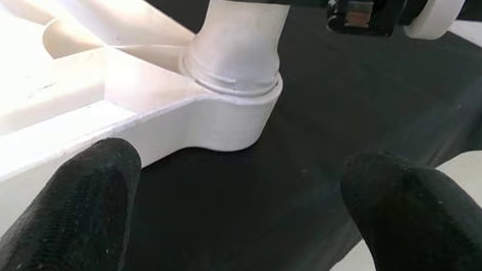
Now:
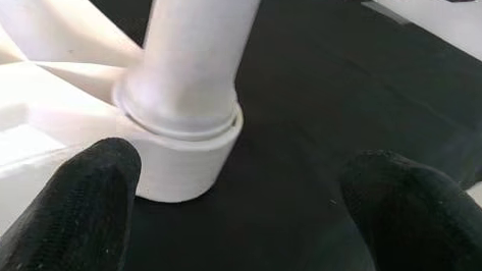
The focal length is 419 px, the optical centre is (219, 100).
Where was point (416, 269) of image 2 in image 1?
on the gripper
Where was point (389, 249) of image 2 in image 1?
on the gripper
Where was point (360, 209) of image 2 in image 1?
on the gripper
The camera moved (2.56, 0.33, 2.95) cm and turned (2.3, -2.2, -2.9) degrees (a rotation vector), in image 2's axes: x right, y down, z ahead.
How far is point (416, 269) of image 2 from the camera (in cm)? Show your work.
Match in image 1: it moves with the camera, so can't triangulate
Depth: about 7.4 cm
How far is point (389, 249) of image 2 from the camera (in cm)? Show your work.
Match in image 1: it moves with the camera, so can't triangulate
Depth: about 8.2 cm
